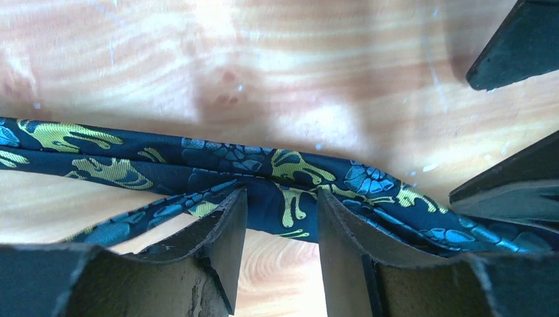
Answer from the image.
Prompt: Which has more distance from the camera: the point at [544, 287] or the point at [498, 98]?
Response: point at [498, 98]

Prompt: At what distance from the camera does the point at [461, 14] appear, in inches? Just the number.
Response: 5.7

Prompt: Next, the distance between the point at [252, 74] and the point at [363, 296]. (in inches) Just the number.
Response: 4.3

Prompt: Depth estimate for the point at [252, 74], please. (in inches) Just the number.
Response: 5.4

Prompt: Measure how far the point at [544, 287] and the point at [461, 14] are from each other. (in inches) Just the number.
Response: 6.1

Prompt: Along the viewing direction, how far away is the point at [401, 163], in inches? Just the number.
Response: 6.5

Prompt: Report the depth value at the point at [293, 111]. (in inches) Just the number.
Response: 5.8

